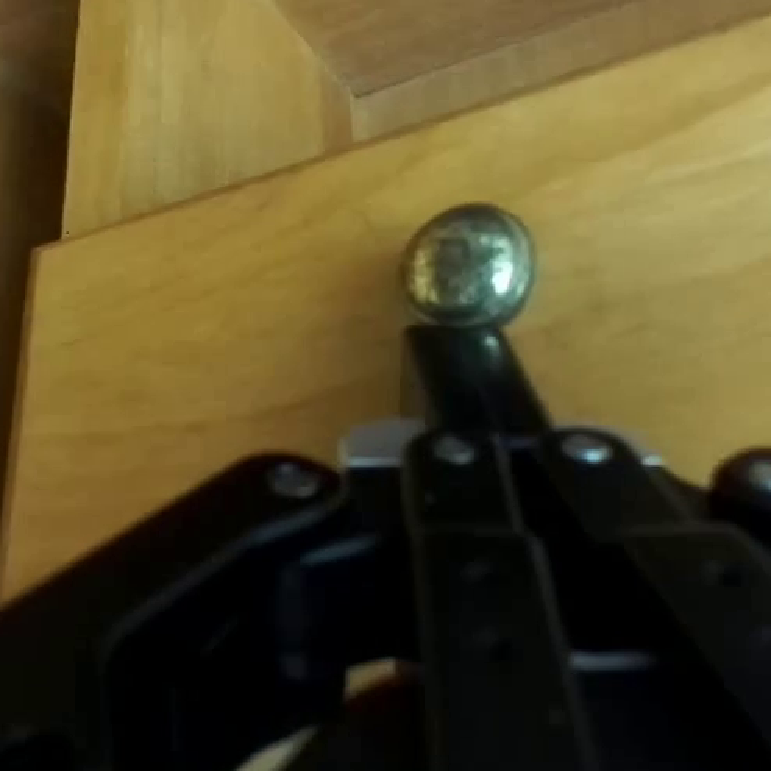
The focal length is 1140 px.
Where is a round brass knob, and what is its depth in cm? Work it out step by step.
Location: (467, 266)
Endpoints: (405, 265), (534, 265)
Size in the image = 534 - 405 = 129 px
Actual size ≈ 2.0 cm
Depth = focal length · actual size / size in the image = 1140 · 2.0 / 129 = 17.7 cm
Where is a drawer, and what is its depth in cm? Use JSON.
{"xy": [250, 344], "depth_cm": 20.5}
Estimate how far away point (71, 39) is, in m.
0.401
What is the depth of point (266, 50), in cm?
37.7
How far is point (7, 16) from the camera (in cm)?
39.1
